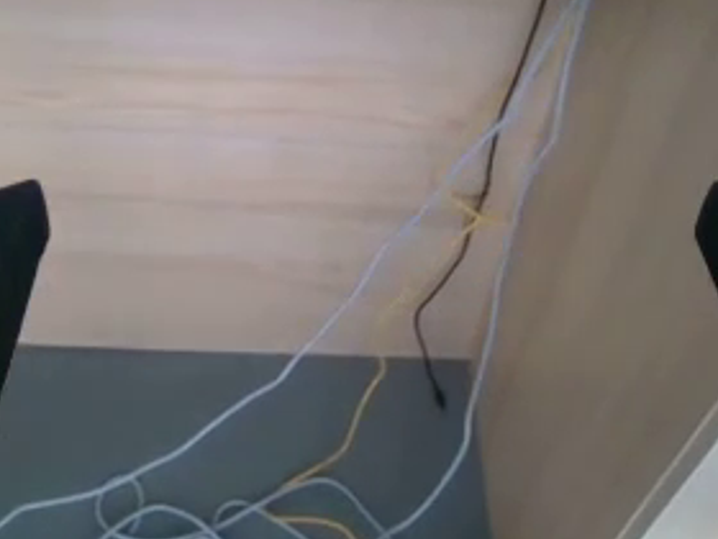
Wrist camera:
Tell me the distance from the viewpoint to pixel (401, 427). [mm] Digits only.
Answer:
1288
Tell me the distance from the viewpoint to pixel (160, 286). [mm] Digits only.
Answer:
1235
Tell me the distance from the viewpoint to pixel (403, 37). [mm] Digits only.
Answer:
935
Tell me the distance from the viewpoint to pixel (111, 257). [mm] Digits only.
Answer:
1188
